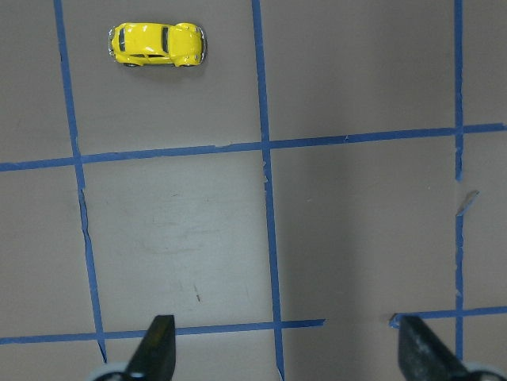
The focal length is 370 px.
[request] How much more must the gripper move forward for its fingers to be level with the yellow beetle car near (157, 44)?
(1) 7.6 cm
(2) 11.8 cm
(3) 28.3 cm
(4) 18.3 cm
[reply] (3) 28.3 cm
[request] Lateral shift needed to align the end effector with the yellow beetle car near (157, 44)?
(1) 12.6 cm left
(2) 12.6 cm right
[reply] (1) 12.6 cm left
[request] How big a vertical shift, in the end effector's frame, aims the gripper at the yellow beetle car near (157, 44)?
(1) 19.9 cm up
(2) 19.9 cm down
[reply] (1) 19.9 cm up
